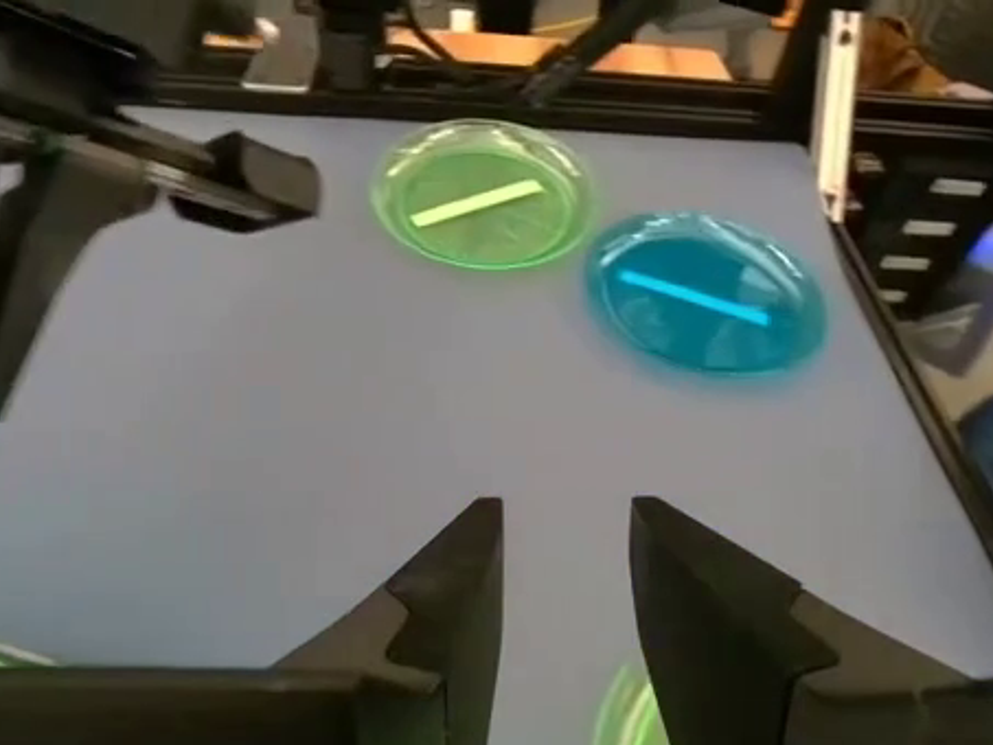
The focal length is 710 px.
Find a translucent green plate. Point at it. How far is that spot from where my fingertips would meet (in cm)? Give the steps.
Where the fingertips would meet: pixel (563, 525), depth: about 11.0 cm
Translucent green plate: pixel (483, 189), depth: about 51.5 cm
Forward = object depth - fingertip depth = 51.5 - 11.0 = 40.5 cm
Right of the fingertips: about -2.0 cm
Down from the fingertips: about -17.3 cm
Distance = sqrt(forward^2 + right^2 + down^2) = sqrt(40.5^2 + (-2.0)^2 + (-17.3)^2) = 44.1 cm
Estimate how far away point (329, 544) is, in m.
0.34
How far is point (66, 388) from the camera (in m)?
0.38
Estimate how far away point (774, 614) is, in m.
0.07
